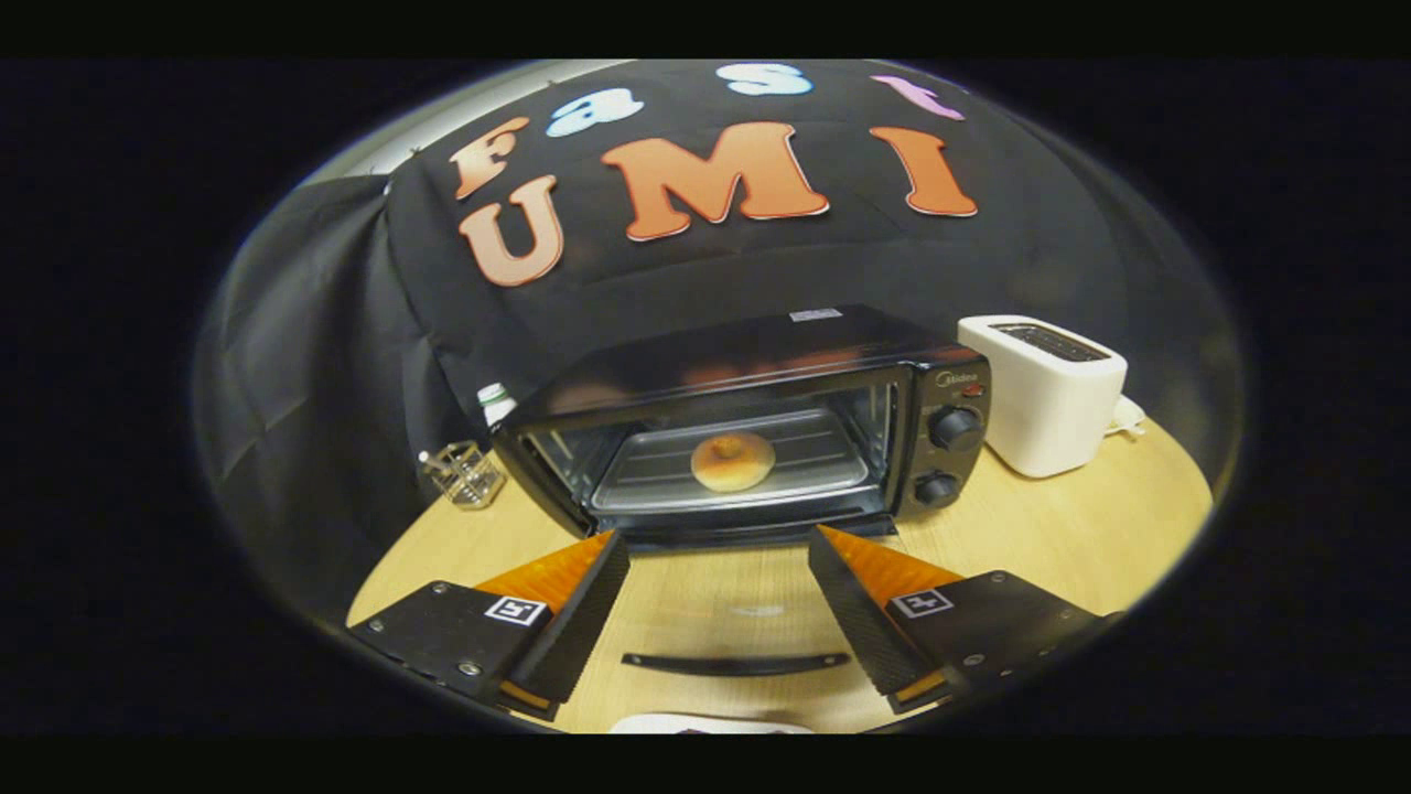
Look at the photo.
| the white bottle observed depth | 40 cm |
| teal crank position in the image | No teal crank in view |
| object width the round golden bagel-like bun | 7 cm |
